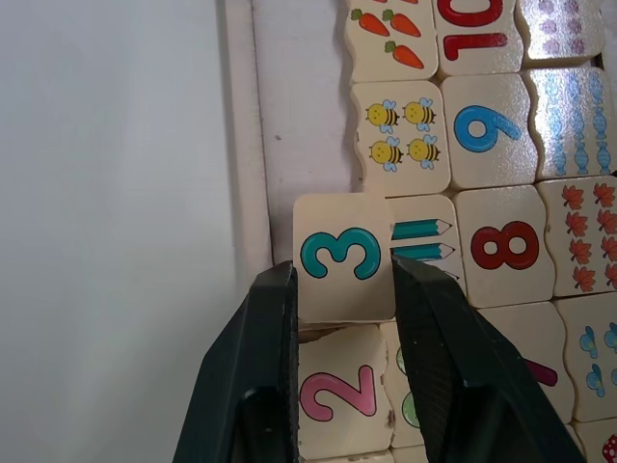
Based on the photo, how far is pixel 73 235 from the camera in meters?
0.113

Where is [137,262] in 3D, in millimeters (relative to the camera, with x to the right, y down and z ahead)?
(-51, 9, 113)

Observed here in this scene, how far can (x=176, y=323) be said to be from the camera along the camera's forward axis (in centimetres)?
11.2

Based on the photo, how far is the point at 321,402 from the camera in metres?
0.108

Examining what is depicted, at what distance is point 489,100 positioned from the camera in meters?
0.117

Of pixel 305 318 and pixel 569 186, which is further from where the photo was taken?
pixel 569 186

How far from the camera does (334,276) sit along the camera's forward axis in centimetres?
9.7

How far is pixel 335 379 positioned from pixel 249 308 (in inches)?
1.87

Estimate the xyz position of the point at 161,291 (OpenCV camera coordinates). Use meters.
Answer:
(-0.044, 0.018, 0.113)

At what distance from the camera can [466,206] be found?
0.114 metres

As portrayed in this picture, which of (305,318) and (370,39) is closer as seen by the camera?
(305,318)

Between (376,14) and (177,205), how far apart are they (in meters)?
0.086

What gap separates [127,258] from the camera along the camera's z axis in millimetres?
113

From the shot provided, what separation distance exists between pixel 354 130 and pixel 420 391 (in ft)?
0.245

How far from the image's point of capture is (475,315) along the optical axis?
0.070 metres

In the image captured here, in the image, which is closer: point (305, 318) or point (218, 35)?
point (305, 318)

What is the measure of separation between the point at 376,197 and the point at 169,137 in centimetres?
6.6

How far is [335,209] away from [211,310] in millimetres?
48

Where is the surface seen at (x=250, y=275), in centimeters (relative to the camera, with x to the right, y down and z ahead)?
(-1.7, 1.3, 11.2)

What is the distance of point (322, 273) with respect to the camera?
97 millimetres

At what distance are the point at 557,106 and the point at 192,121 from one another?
115 millimetres
